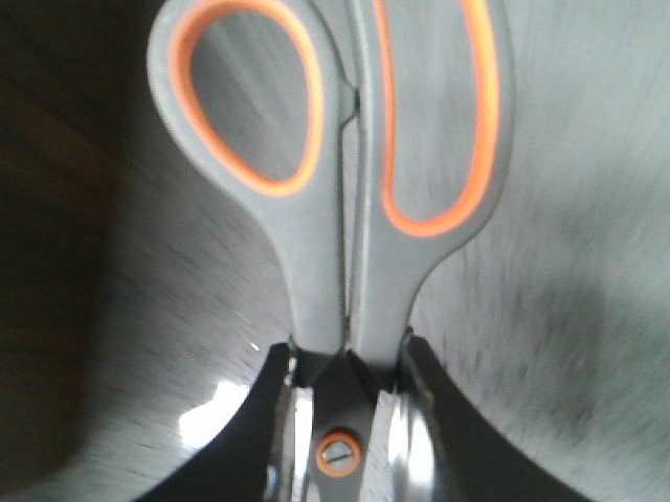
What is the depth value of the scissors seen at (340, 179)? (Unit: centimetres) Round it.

11 centimetres

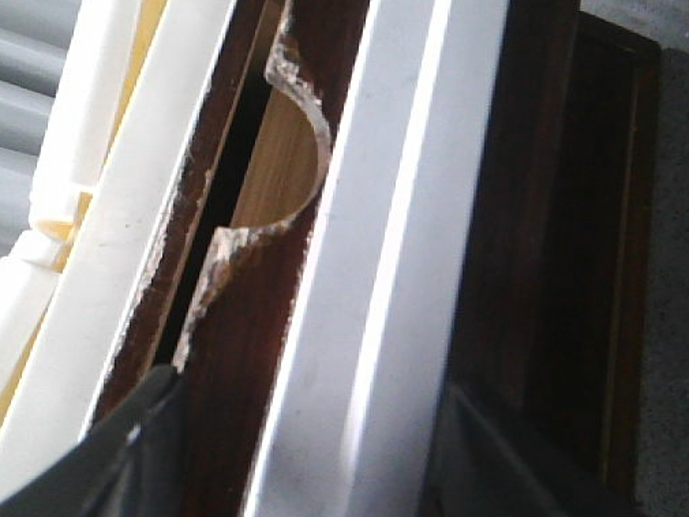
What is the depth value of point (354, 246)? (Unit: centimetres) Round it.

14 centimetres

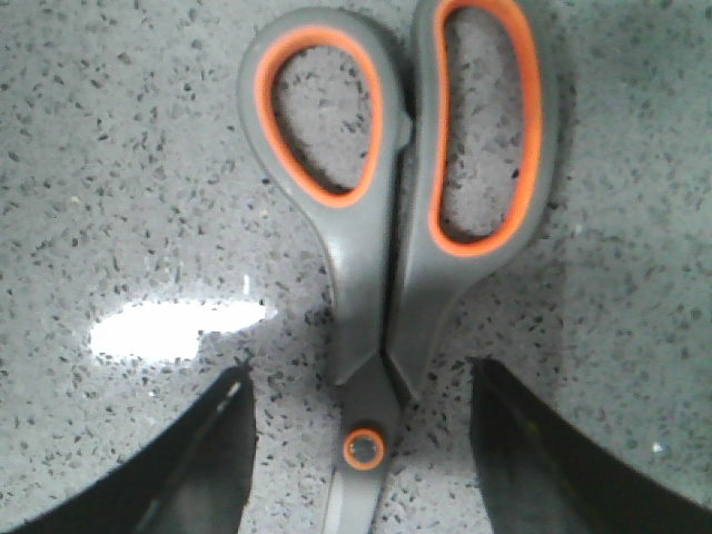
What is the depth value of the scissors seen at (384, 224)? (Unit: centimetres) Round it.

13 centimetres

